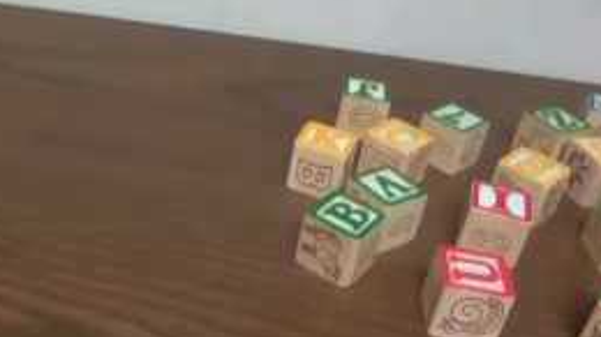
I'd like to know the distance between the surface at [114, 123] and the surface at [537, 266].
I'd say 25.5 cm.
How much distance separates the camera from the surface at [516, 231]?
I'd say 40.4 cm.
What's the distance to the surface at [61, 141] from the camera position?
Somewhere near 44.1 cm.
